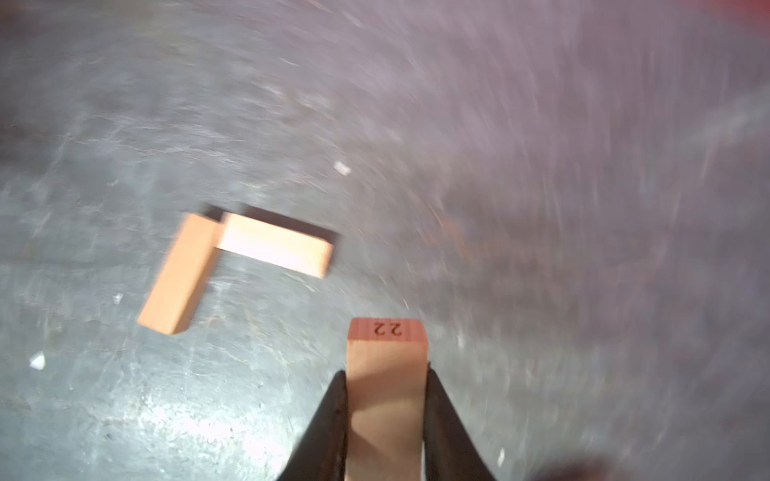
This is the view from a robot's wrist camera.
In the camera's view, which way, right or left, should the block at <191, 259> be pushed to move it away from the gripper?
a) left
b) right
a
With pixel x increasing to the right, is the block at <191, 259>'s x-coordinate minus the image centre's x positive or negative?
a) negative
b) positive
a
